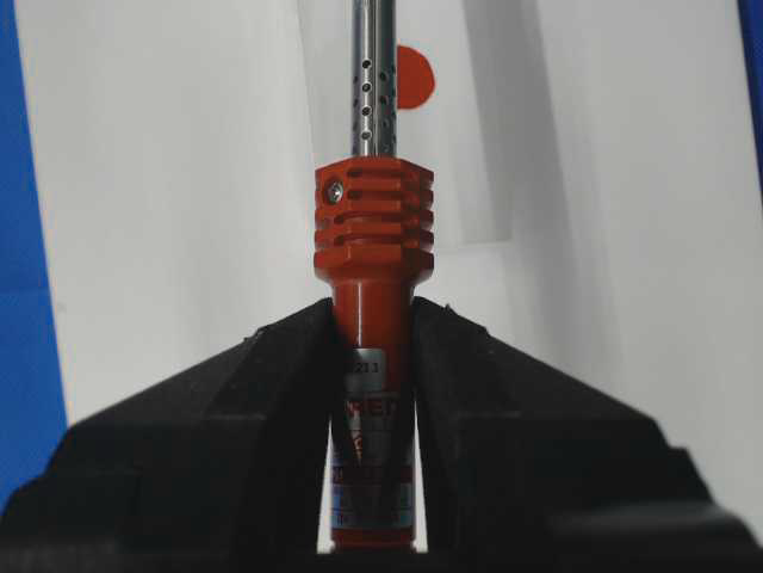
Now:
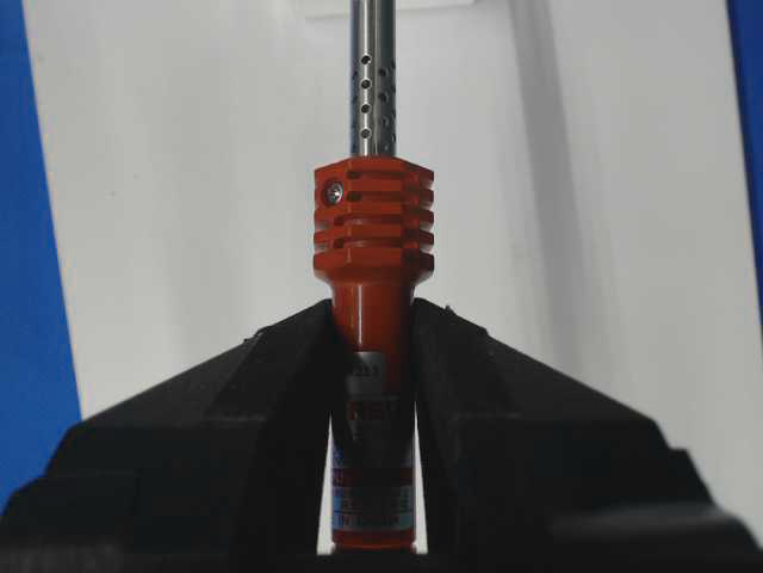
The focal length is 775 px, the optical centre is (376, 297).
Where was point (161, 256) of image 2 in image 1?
hidden
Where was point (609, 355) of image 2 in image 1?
out of view
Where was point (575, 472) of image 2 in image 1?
on the gripper
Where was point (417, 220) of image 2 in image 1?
on the gripper
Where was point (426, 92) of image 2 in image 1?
hidden
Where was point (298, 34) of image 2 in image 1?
hidden
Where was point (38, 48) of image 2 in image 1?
[62, 290]
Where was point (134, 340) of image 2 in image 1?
out of view
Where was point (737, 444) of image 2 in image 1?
out of view
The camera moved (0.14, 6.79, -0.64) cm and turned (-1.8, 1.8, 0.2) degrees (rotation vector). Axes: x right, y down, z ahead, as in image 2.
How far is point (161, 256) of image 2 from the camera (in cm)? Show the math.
In image 1: hidden, so can't triangulate
Estimated depth ≈ 24.2 cm
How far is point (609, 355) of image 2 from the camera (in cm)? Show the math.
In image 1: out of view, so can't triangulate
Estimated depth ≈ 25.3 cm
